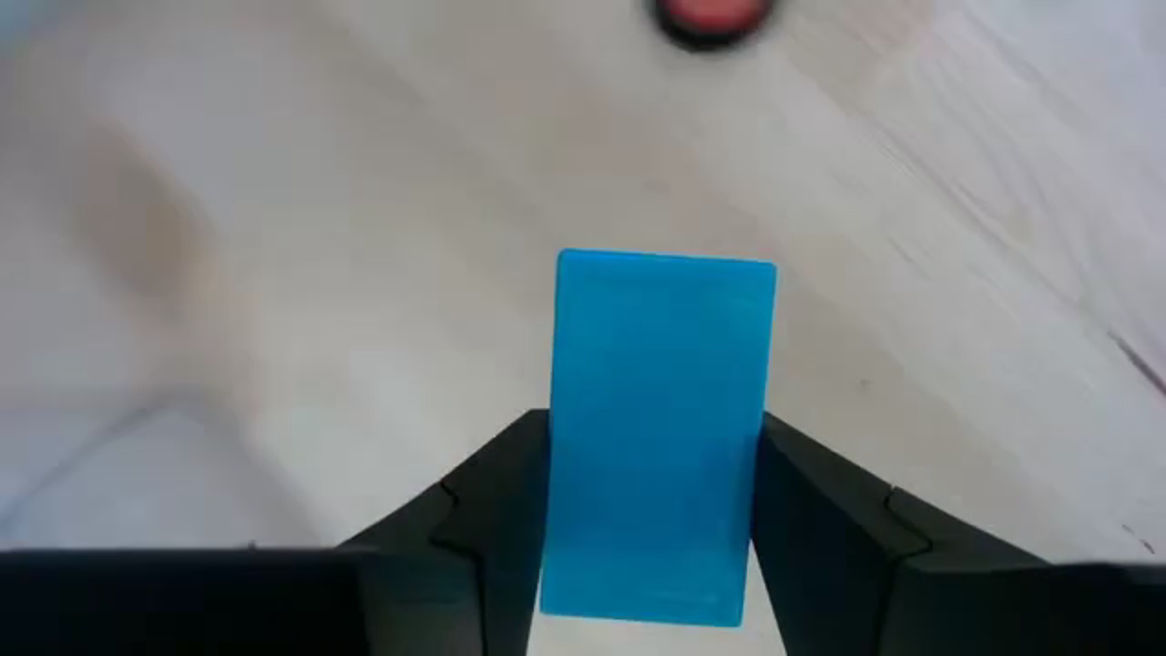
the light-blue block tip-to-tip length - 6 centimeters
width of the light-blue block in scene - 3 centimeters
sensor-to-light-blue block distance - 10 centimeters
